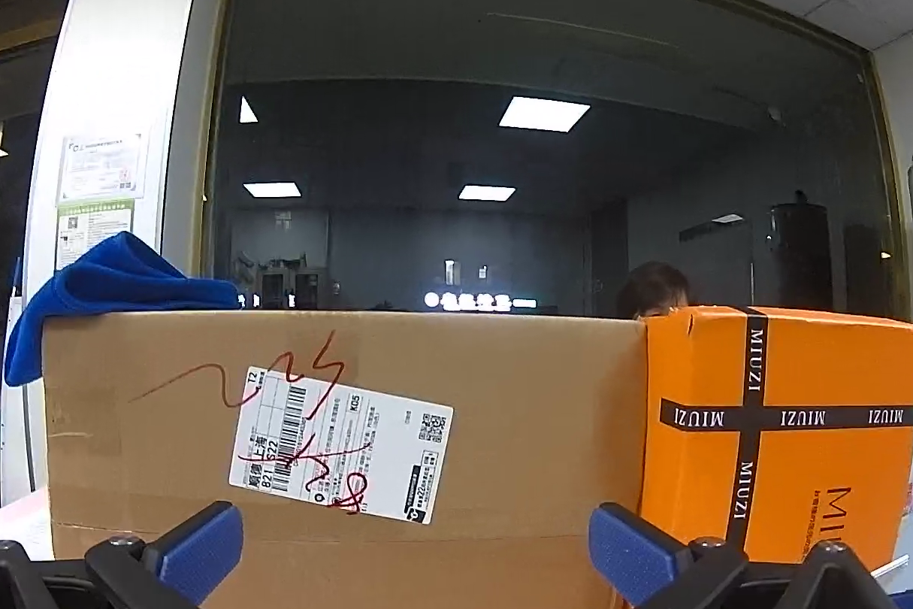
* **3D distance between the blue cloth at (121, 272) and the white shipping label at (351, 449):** 192 millimeters
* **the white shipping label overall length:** 129 millimeters
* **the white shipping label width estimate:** 76 millimeters
